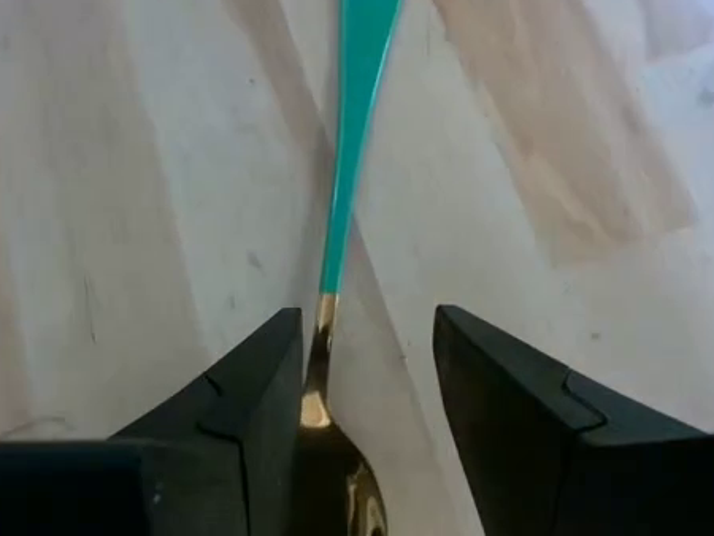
Prompt: fingers to the teal-handled spoon at x=356, y=124 how far
Response: Estimated at 62 mm.

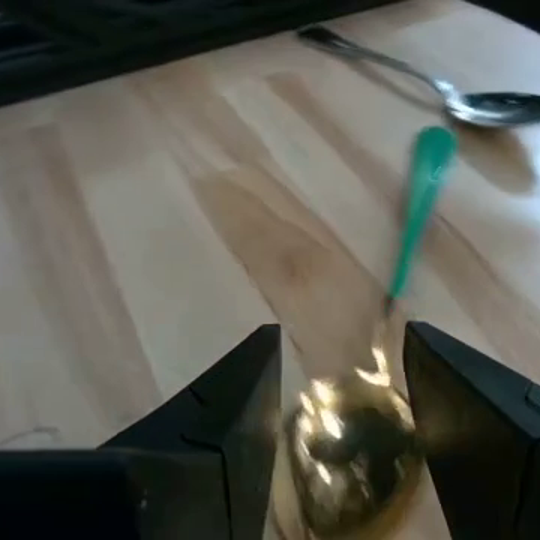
Prompt: fingers to the silver spoon at x=498, y=110 how far
Response: Estimated at 176 mm.

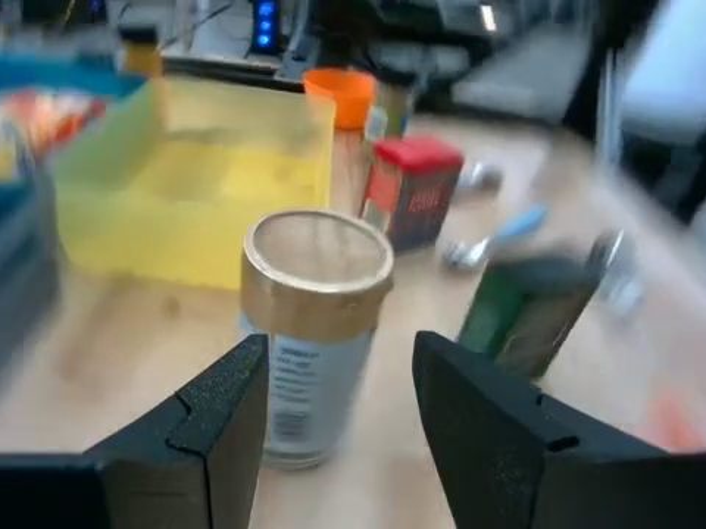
Prompt: fingers to the gold-lidded jar at x=314, y=334 how far
Response: Estimated at 64 mm.

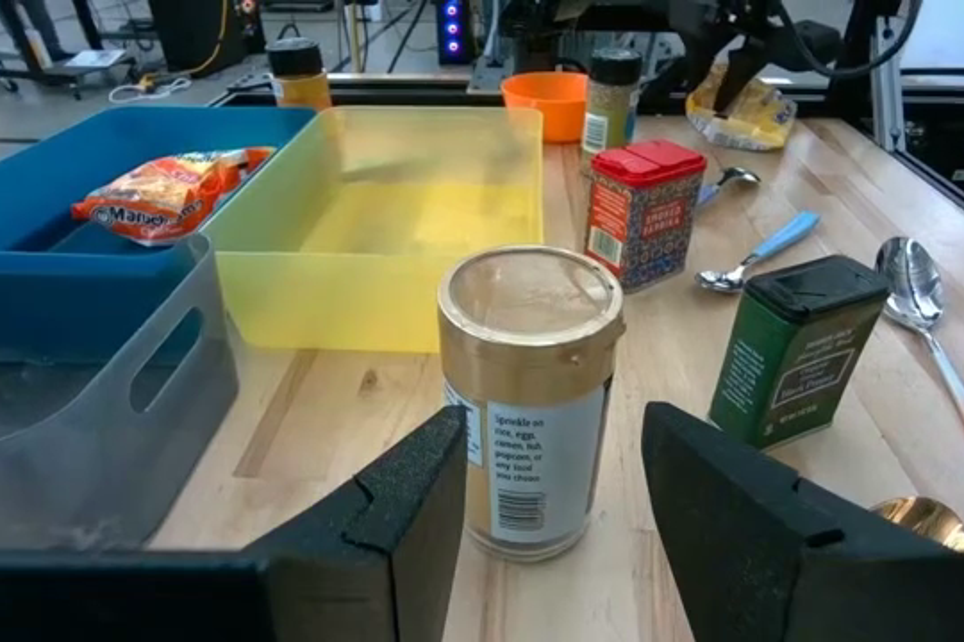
Prompt: fingers to the brown-lidded jar at x=527, y=402 how far
Response: Estimated at 65 mm.

